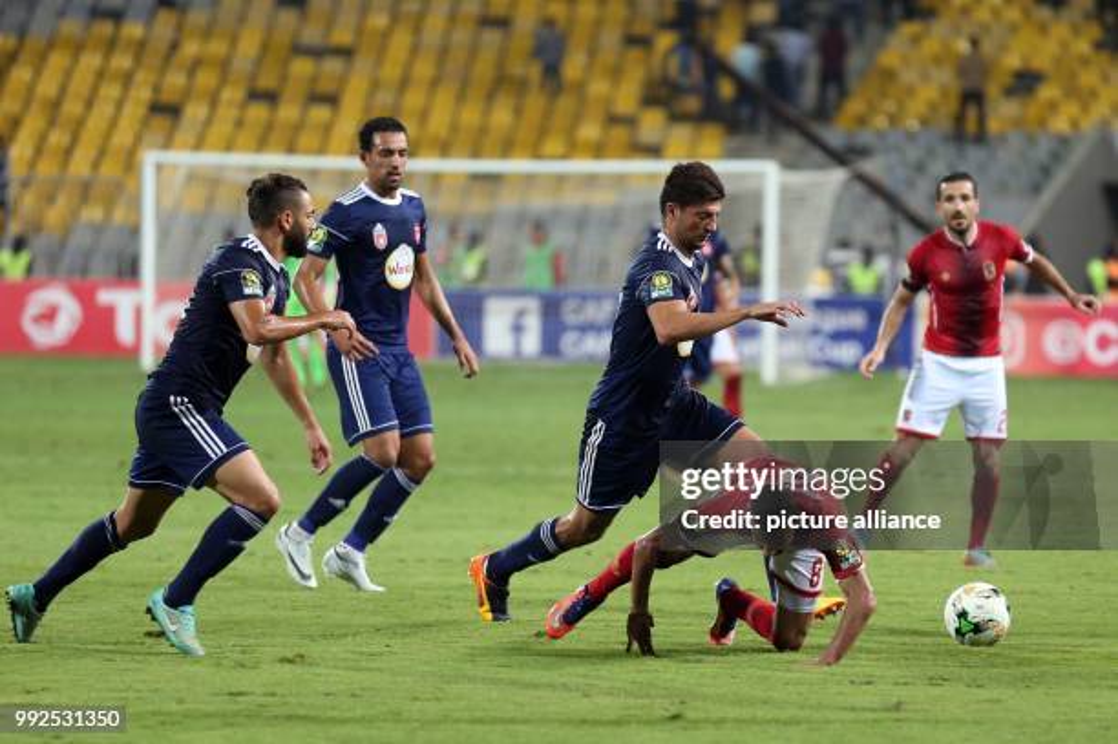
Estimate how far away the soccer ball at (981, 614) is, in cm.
1790.6
